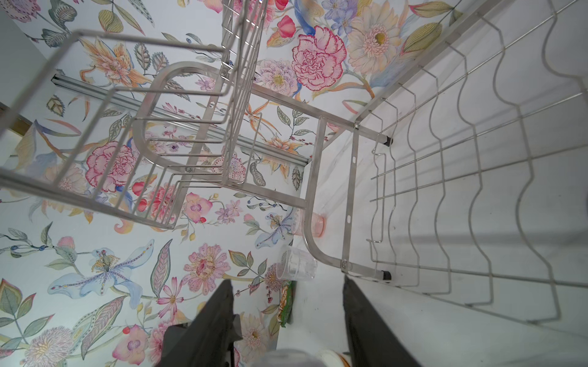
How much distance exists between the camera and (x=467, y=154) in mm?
254

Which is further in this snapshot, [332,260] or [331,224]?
[331,224]

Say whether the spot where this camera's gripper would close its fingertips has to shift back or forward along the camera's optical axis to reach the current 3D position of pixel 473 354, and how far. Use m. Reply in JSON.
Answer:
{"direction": "forward", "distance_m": 0.107}

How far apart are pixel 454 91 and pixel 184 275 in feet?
2.714

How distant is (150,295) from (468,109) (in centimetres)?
88.4

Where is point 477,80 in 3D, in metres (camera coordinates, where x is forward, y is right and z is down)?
(0.266, 0.248, -0.112)

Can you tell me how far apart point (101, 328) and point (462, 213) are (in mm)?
903

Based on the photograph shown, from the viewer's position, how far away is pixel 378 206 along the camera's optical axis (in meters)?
0.383

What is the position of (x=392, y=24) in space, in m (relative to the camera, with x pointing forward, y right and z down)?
(0.386, 0.200, -0.264)

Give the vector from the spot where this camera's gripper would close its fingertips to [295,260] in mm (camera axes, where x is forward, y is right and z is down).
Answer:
(447, 27, 162)

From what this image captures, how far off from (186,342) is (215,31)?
561 mm

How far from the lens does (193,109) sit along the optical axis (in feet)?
2.480

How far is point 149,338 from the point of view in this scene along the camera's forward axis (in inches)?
24.53

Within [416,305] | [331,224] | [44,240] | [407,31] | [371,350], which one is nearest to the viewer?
[371,350]

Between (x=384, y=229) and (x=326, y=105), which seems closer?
(x=384, y=229)

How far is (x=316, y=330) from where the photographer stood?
1.549 ft

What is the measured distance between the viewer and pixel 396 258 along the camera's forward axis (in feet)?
1.037

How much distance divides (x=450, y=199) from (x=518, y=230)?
69mm

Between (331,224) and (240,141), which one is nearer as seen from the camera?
(331,224)

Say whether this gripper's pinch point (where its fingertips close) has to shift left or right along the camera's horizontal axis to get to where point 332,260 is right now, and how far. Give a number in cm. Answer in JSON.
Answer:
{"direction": "right", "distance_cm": 6.9}

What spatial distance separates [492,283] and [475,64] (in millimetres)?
253

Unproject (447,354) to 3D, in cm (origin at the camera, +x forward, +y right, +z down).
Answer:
(22.2, 17.4, 18.3)

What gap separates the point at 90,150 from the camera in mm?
703

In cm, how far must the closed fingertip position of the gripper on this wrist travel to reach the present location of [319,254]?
21.6

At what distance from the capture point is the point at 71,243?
62.3cm

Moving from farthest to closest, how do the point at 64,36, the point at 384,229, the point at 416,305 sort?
the point at 64,36 → the point at 384,229 → the point at 416,305

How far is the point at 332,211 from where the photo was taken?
0.547 m
